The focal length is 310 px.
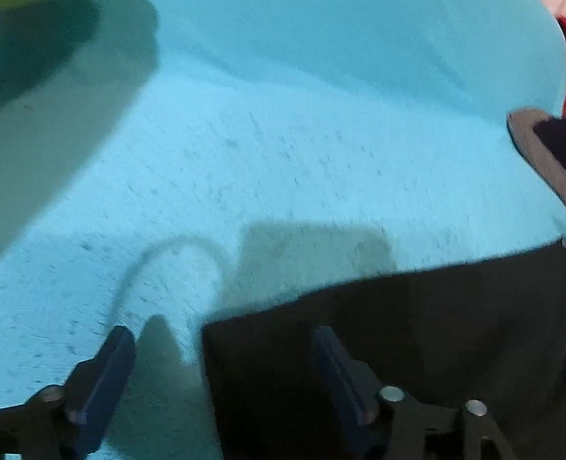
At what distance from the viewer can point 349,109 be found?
0.393 m

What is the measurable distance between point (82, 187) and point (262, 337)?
152 millimetres

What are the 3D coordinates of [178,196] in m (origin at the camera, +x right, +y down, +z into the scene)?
(-0.066, -0.022, 0.193)

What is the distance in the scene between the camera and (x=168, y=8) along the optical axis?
0.292 m

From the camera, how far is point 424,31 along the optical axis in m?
0.424

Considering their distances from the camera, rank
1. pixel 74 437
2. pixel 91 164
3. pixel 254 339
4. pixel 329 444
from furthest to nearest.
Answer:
pixel 91 164 > pixel 254 339 > pixel 329 444 > pixel 74 437

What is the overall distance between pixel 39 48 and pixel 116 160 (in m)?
0.237

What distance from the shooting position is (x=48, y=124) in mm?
223

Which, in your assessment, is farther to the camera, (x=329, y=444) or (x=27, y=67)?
(x=27, y=67)

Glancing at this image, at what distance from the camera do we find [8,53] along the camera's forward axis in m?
0.222

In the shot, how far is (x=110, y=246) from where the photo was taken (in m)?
0.151

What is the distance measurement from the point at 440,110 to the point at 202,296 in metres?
0.590

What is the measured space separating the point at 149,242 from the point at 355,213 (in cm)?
14.6

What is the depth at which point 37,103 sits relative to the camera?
0.812 ft

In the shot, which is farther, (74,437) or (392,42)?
(392,42)

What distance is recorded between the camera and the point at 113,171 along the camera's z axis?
196 mm

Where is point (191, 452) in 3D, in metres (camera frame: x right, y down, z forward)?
(-0.031, 0.086, 0.095)

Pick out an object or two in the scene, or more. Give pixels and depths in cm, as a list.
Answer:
- turquoise blanket [289, 144]: 27.8 cm
